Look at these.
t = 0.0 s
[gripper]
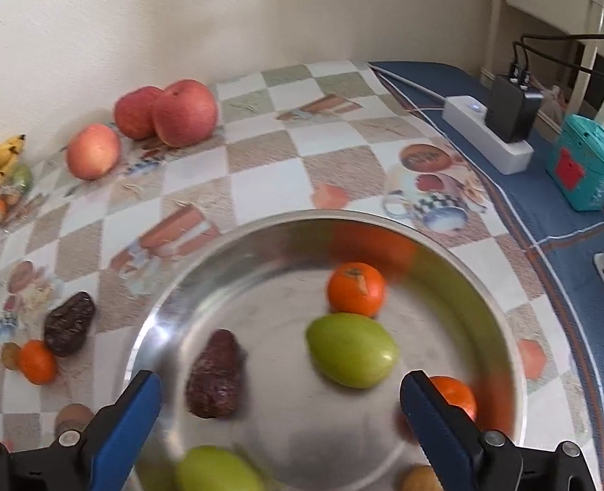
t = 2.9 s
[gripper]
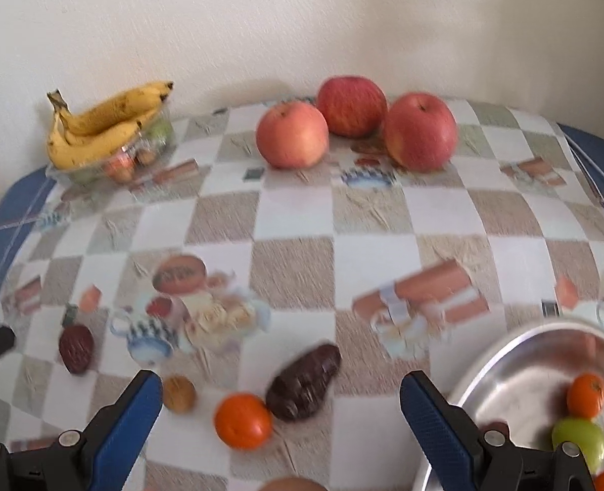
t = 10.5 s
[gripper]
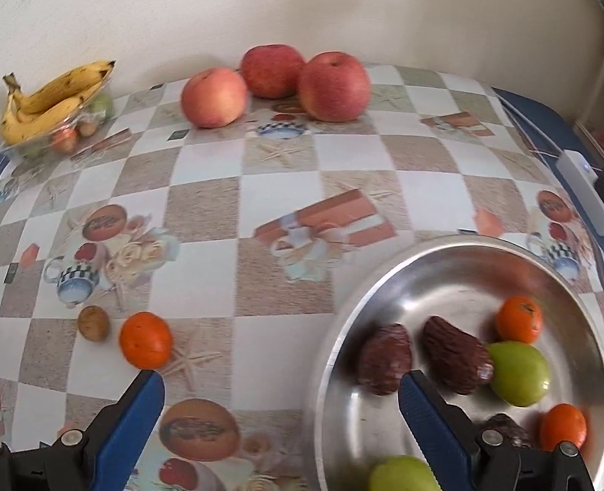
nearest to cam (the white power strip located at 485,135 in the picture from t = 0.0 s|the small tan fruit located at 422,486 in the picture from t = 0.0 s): the small tan fruit
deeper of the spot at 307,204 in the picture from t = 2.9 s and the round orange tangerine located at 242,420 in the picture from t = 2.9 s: the spot at 307,204 in the picture from t = 2.9 s
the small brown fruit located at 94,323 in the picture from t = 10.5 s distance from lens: 176mm
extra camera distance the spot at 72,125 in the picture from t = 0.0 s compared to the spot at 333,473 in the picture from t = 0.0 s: 255mm
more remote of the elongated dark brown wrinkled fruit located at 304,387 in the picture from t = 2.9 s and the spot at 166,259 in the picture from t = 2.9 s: the spot at 166,259 in the picture from t = 2.9 s
